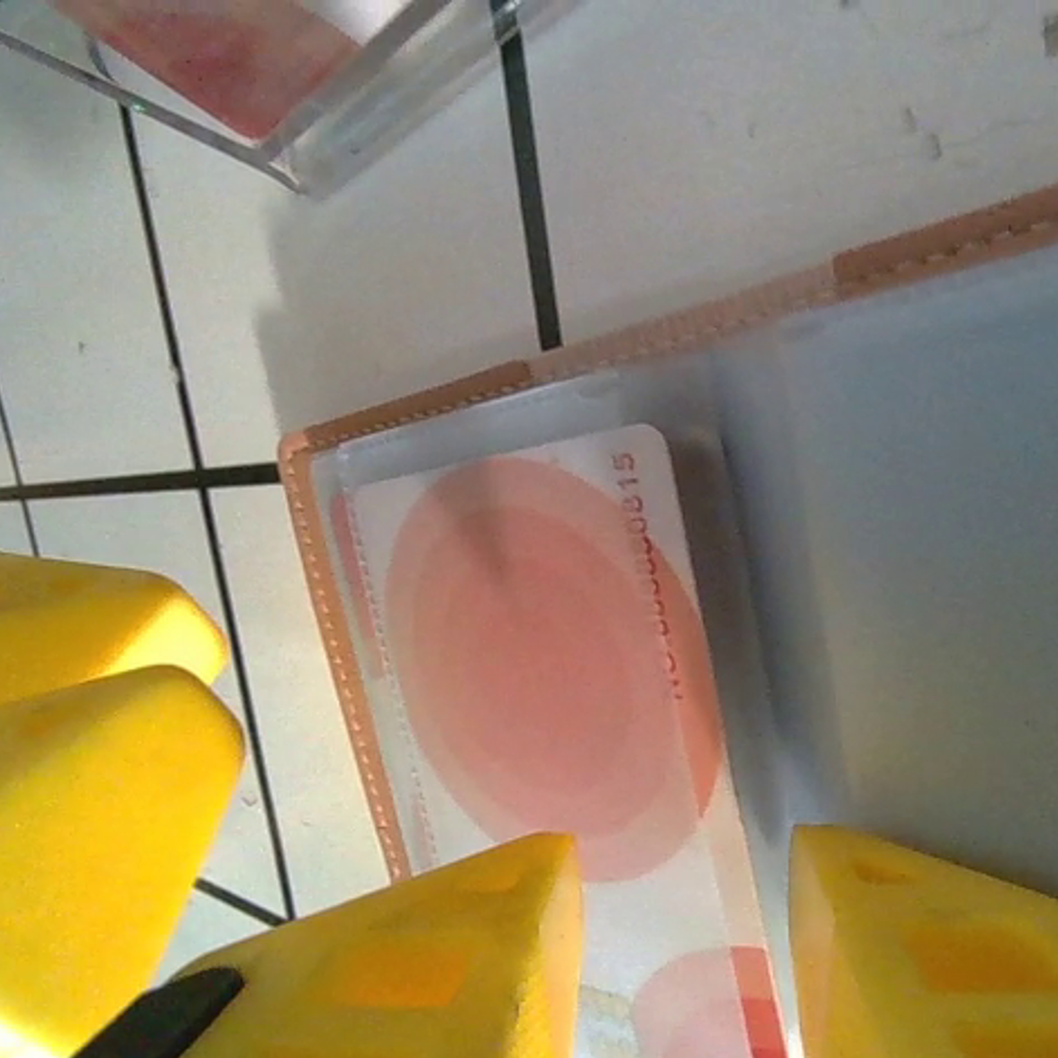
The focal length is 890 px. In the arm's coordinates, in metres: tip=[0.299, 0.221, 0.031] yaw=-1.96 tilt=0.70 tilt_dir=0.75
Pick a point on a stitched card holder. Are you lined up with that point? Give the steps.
Stitched card holder: pixel (1023, 517)
Where the gripper would land, going straight down: (726, 842)
Gap right in the image ≈ 0.029 m
Gap up in the image ≈ 0.038 m
Image right, in the arm's axes = (cos(yaw), sin(yaw)) = (cos(-1.96), sin(-1.96)) = (-0.379, -0.925)
Image up, in the arm's axes = (-sin(yaw), cos(yaw)) = (0.925, -0.379)
Move = gap right × image right + gap up × image up = 0.029 × (-0.379, -0.925) + 0.038 × (0.925, -0.379) = (0.024, -0.041) m
Goal = tip + move = (0.299, 0.221) + (0.024, -0.041) = (0.323, 0.180) m
Length of the move = √(0.024² + (-0.041)²) = 0.048 m
Lined up (within 0.02 m)? 0.048 ≥ 0.02, so no
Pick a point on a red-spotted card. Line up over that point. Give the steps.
Red-spotted card: pixel (551, 675)
Where the gripper would land, going straight down: (726, 842)
Gap right in the image ≈ -0.023 m
Gap up in the image ≈ 0.017 m
Image right, in the arm's axes = (cos(yaw), sin(yaw)) = (cos(-1.96), sin(-1.96)) = (-0.379, -0.925)
Image up, in the arm's axes = (-sin(yaw), cos(yaw)) = (0.925, -0.379)
Move = gap right × image right + gap up × image up = -0.023 × (-0.379, -0.925) + 0.017 × (0.925, -0.379) = (0.024, 0.015) m
Goal = tip + move = (0.299, 0.221) + (0.024, 0.015) = (0.323, 0.236) m
Length of the move = √(0.024² + 0.015²) = 0.028 m
Already lined up (within 0.02 m)? 0.028 ≥ 0.02, so no
